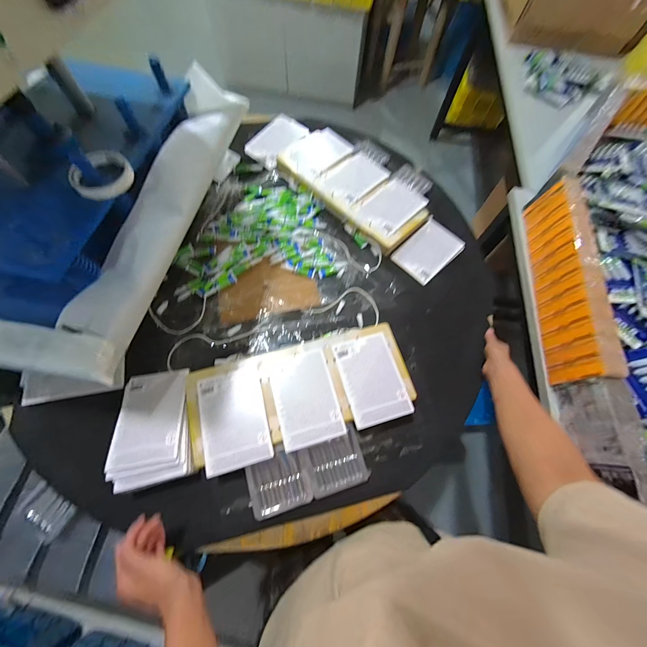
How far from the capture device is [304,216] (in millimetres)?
721

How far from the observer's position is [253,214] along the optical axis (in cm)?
70.3

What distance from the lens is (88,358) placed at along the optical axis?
417 mm

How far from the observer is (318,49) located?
1874 mm

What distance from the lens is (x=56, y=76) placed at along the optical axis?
1.507ft

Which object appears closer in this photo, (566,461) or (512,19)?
(566,461)

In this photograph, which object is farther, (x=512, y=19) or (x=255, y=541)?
(x=512, y=19)

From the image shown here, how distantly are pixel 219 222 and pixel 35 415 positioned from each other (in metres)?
0.539

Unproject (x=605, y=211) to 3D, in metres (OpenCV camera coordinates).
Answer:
(0.748, -0.297, 0.727)

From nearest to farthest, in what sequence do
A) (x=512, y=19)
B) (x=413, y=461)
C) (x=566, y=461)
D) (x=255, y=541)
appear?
1. (x=566, y=461)
2. (x=255, y=541)
3. (x=413, y=461)
4. (x=512, y=19)

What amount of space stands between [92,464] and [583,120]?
165.9cm

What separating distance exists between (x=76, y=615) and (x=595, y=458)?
3.462ft

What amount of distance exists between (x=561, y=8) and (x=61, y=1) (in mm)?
1611

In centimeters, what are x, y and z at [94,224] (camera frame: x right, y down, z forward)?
(-36.7, -15.9, 43.9)

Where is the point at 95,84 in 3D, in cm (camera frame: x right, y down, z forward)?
(-56.0, -58.8, 67.3)

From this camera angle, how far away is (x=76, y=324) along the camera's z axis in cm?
41.3

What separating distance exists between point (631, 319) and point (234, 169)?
1014 mm

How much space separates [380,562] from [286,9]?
2725 mm

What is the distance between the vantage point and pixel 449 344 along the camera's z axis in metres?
0.604

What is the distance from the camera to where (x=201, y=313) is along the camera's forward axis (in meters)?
0.617

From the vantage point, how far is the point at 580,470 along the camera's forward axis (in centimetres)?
33.7

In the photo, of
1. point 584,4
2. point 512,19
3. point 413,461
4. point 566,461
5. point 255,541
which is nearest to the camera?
point 566,461

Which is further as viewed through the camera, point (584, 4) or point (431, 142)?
point (431, 142)
